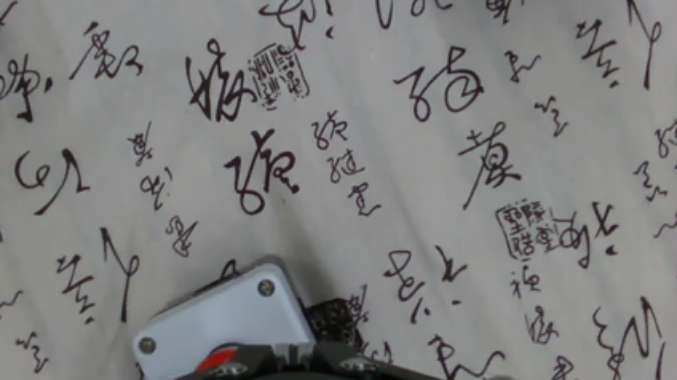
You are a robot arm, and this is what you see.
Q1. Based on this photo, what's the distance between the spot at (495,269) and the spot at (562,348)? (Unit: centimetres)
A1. 5.5

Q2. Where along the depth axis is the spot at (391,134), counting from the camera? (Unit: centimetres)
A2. 38.6

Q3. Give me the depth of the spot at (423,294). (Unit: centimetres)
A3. 38.8

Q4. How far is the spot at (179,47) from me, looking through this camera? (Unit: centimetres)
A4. 37.5

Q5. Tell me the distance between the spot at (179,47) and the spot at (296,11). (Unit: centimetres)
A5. 6.4

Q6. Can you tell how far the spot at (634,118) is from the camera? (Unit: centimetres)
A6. 39.1

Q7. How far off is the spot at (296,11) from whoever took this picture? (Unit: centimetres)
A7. 38.0

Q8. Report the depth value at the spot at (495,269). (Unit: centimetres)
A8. 38.9

